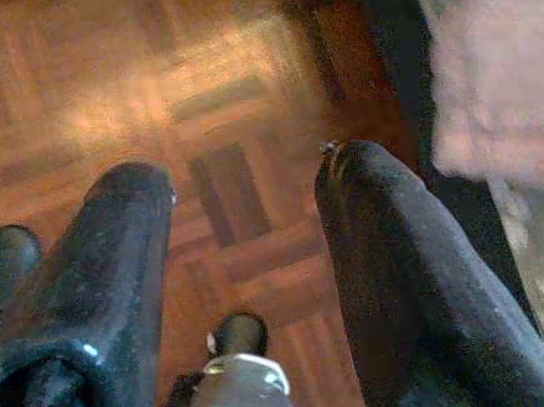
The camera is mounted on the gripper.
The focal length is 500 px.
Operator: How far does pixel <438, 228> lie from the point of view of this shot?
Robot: Approximately 2.7 inches.
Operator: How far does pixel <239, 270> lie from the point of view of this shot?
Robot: Approximately 26.7 inches.
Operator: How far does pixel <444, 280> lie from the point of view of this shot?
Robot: Approximately 2.4 inches.
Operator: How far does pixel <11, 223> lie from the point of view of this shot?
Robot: Approximately 25.4 inches.
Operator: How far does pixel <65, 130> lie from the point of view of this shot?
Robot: Approximately 25.7 inches.
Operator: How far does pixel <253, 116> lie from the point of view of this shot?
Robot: Approximately 26.6 inches.
